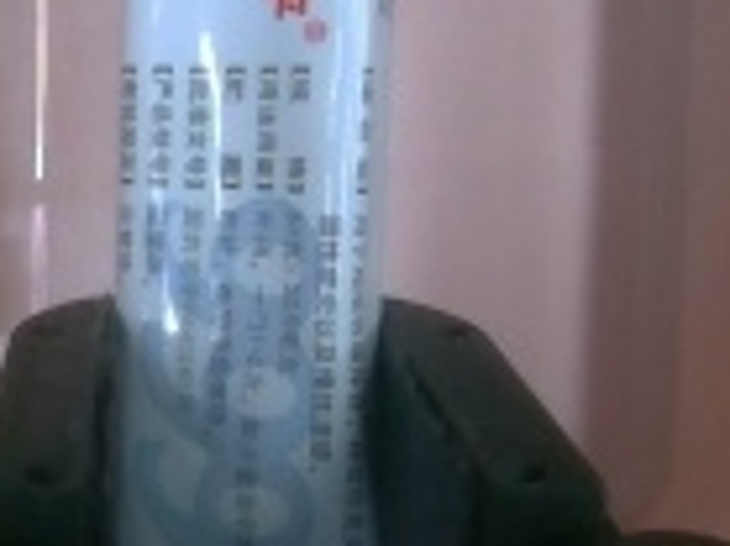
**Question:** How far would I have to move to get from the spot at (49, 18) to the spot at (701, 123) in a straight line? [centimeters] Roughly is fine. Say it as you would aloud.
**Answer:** Thirteen centimetres.

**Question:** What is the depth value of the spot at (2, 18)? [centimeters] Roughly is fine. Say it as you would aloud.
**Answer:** Twenty centimetres.

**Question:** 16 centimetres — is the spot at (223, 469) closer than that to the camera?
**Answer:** Yep.

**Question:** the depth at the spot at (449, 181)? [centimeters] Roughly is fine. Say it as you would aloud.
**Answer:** Twenty-four centimetres.

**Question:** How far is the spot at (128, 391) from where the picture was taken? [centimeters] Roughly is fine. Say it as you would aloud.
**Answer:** Eight centimetres.

